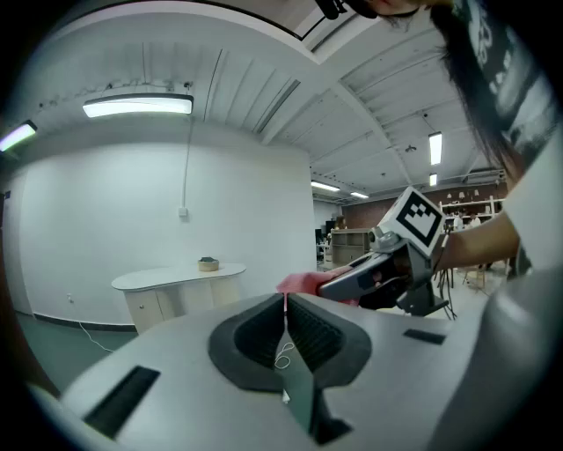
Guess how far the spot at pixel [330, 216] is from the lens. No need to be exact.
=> Its depth is about 6.1 metres.
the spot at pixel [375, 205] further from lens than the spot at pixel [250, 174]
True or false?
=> True
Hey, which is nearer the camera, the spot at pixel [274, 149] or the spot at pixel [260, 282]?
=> The closer one is the spot at pixel [260, 282].
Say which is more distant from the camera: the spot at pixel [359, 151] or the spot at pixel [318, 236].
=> The spot at pixel [318, 236].
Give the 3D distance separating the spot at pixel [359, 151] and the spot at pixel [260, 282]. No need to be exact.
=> I'd say 3.1 metres.
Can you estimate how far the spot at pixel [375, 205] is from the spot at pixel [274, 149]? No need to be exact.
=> Approximately 5.2 metres.
